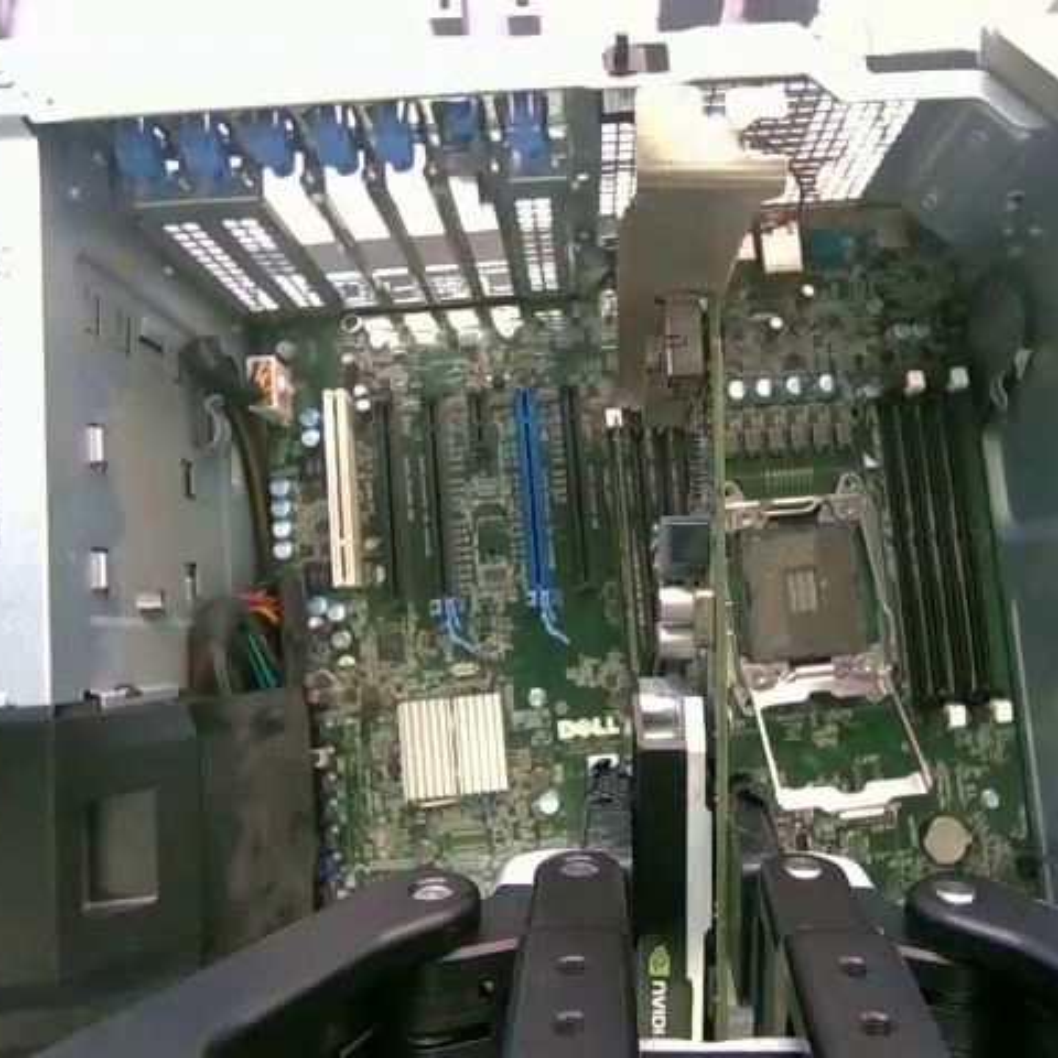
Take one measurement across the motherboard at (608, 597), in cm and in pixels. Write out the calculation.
Actual size ≈ 30.7 cm
Opposite edges: (309, 636), (993, 547)
Apparent size = √((993 - 309)² + (636 - 547)²) = 690 px
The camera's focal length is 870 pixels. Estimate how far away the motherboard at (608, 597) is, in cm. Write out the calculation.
Distance from the camera = focal length × actual size / apparent size = 870 × 30.7 / 690 = 38.7 cm
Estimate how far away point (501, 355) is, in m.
0.394
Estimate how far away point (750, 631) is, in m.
0.383
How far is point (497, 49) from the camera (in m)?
0.251
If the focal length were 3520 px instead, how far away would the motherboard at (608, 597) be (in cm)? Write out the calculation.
Distance from the camera = focal length × actual size / apparent size = 3520 × 30.7 / 690 = 156.6 cm
